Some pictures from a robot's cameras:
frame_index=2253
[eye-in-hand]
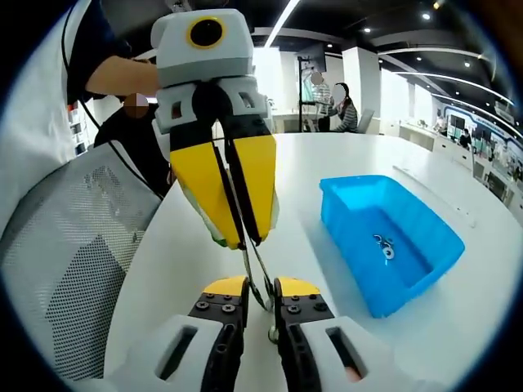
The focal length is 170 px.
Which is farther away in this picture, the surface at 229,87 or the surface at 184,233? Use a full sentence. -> For the surface at 229,87 versus the surface at 184,233, the deeper object is the surface at 184,233.
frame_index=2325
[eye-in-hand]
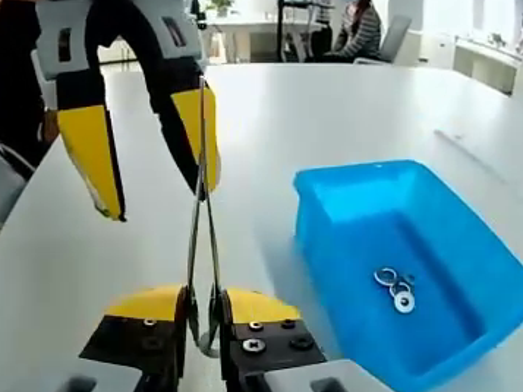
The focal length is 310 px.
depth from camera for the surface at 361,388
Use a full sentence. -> The range from the camera to the surface at 361,388 is 5.7 centimeters.
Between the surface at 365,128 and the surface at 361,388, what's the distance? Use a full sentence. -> The distance separating the surface at 365,128 and the surface at 361,388 is roughly 42.6 centimeters.
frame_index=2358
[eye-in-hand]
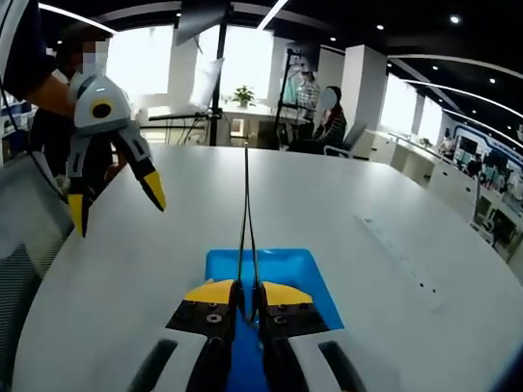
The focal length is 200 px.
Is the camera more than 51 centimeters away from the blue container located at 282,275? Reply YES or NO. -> NO
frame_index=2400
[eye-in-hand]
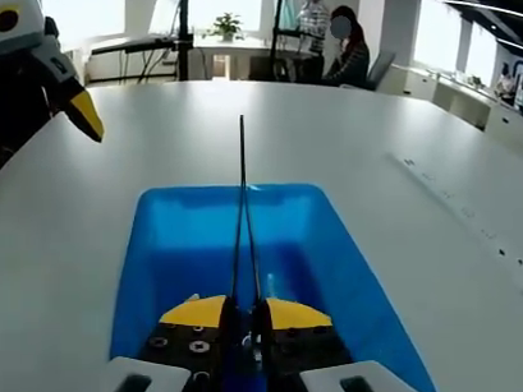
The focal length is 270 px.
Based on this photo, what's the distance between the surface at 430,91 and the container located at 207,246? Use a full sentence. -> Taking depth into account, the surface at 430,91 and the container located at 207,246 are 311.9 centimeters apart.
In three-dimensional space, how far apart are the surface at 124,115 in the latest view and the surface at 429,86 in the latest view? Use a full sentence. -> The actual distance between the surface at 124,115 in the latest view and the surface at 429,86 in the latest view is close to 304.7 centimeters.
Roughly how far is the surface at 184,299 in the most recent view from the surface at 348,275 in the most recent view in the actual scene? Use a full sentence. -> From the surface at 184,299 in the most recent view to the surface at 348,275 in the most recent view it is 10.1 centimeters.
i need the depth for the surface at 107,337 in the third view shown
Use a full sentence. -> The z-distance from the camera to the surface at 107,337 in the third view shown is 12.6 centimeters.
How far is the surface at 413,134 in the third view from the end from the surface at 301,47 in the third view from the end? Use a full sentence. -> The estimated distance from the surface at 301,47 in the third view from the end to the surface at 413,134 in the third view from the end is 204.2 centimeters.
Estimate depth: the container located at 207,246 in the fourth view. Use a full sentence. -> In camera coordinates, the container located at 207,246 in the fourth view has a depth of 19.1 centimeters.
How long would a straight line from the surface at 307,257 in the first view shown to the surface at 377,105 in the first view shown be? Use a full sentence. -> distance from the surface at 307,257 in the first view shown to the surface at 377,105 in the first view shown is roughly 455.5 centimeters
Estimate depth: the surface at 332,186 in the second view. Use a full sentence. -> The range from the camera to the surface at 332,186 in the second view is 23.1 centimeters.
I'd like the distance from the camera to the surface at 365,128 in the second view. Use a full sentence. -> The distance from the camera to the surface at 365,128 in the second view is 43.7 centimeters.
